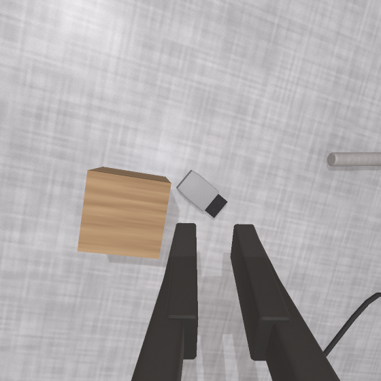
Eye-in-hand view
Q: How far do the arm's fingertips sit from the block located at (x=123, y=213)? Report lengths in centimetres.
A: 4.5cm.
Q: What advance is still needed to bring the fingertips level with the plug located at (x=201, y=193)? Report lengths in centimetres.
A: 5.5cm.
